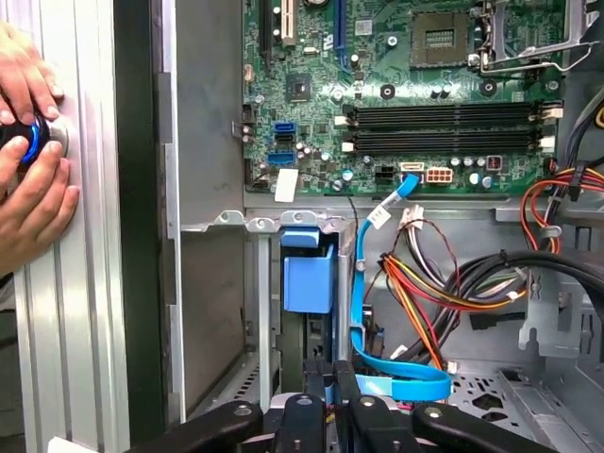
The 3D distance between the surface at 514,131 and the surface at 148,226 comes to 10.2 inches.
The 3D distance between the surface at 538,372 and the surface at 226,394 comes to 9.6 inches.
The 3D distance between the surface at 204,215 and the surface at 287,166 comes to 3.4 inches.
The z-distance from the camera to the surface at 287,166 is 12.2 inches.
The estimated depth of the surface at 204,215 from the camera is 10.2 inches.
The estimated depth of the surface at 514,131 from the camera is 10.7 inches.
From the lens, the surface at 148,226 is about 6.7 inches away.
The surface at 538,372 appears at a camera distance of 11.7 inches.
